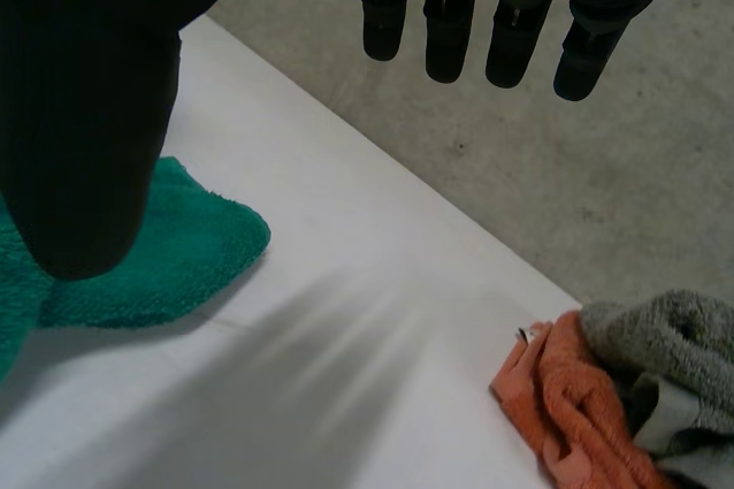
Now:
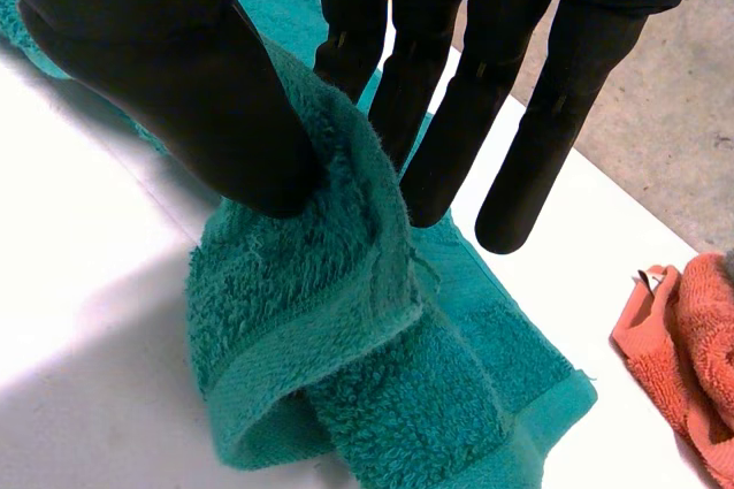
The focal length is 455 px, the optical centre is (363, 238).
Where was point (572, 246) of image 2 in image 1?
[464, 312]
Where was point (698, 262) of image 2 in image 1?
[562, 319]
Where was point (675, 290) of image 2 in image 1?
[544, 343]
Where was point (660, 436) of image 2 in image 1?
[525, 461]
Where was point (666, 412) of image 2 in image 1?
[530, 442]
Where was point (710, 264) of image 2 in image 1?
[570, 319]
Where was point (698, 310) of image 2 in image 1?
[548, 358]
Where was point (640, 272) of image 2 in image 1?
[520, 329]
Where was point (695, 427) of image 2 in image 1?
[548, 451]
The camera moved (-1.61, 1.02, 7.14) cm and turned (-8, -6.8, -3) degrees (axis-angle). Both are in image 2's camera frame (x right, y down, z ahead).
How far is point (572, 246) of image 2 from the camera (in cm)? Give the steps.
Match in image 1: (464, 312)
Lens distortion: small
Corrected for the turn = (464, 312) rotated by (8, 6.8, 3) degrees = (518, 256)
Disparity in x = 518 - 572 = -54 px
Pixels from centre = 518 - 363 = 155 px
Depth = (focal length * move right - pixels from centre * move ahead) / disparity = (455 * (-1.61) - 155 * 7.14) / (-54) = (-732.55 - 1106.7) / (-54) = -1839.25 / (-54) = 34.1 cm
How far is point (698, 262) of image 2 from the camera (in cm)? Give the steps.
Match in image 1: (562, 319)
Lens distortion: small
Corrected for the turn = (562, 319) rotated by (8, 6.8, 3) degrees = (623, 270)
Disparity in x = 623 - 698 = -75 px
Pixels from centre = 623 - 363 = 260 px
Depth = (focal length * move right - pixels from centre * move ahead) / disparity = (455 * (-1.61) - 260 * 7.14) / (-75) = (-732.55 - 1856.4) / (-75) = -2588.95 / (-75) = 34.5 cm
